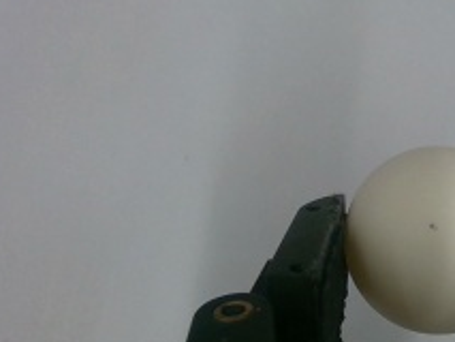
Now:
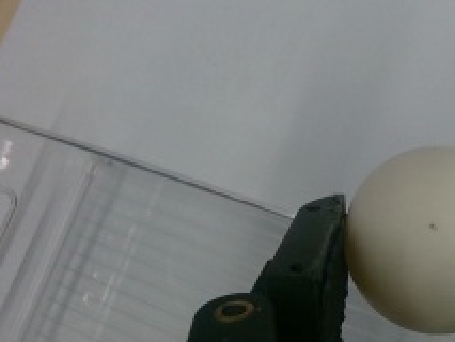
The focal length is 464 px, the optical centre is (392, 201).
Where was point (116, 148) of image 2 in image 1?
out of view
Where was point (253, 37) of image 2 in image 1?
[50, 298]
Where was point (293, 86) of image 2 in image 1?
out of view
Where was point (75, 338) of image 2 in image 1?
out of view
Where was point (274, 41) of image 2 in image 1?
[75, 299]
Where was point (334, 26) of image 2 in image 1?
[142, 269]
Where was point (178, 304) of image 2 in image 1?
out of view
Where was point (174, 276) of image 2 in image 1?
out of view
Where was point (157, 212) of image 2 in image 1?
out of view
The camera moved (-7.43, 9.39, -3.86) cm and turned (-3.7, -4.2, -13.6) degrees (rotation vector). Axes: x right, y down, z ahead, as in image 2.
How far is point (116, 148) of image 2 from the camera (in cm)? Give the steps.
In image 1: out of view, so can't triangulate
Estimated depth ≈ 28.6 cm
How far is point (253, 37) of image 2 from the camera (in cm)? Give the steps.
In image 1: (50, 298)
Lens distortion: too large to triangulate
Estimated depth ≈ 28.2 cm
